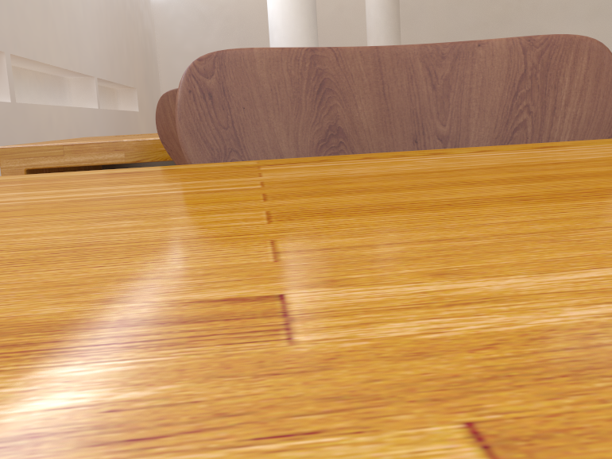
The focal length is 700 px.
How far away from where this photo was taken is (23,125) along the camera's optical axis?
399 centimetres

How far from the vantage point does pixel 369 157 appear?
0.41 meters

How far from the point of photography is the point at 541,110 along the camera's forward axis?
614 mm

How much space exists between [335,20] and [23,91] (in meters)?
6.42

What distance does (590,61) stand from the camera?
0.61 m

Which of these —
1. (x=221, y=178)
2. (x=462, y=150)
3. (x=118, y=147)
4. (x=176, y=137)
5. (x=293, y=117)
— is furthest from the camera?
(x=118, y=147)

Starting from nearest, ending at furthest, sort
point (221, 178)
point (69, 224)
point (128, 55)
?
point (69, 224) → point (221, 178) → point (128, 55)

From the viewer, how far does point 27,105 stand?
13.4 feet

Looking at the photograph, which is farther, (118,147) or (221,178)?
(118,147)

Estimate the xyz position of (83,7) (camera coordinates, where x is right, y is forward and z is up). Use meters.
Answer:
(-1.77, 5.67, 1.77)

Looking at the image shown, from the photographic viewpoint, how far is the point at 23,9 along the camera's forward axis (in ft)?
13.6

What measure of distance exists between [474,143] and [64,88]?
569 centimetres

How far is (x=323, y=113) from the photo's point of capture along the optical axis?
23.8 inches

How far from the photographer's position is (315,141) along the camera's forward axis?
1.98ft

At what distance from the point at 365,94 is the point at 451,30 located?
1049 centimetres

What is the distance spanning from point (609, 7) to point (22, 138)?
9.54m

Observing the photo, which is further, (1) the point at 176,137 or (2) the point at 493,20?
(2) the point at 493,20

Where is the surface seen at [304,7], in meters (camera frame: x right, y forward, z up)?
(-0.02, 5.99, 1.89)

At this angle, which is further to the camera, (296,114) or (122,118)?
(122,118)

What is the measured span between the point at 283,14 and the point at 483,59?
18.5ft

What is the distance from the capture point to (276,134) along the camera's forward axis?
1.96 feet

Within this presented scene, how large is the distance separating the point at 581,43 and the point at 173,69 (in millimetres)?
10109

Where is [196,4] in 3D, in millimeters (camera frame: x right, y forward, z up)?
(-1560, 10135, 3226)
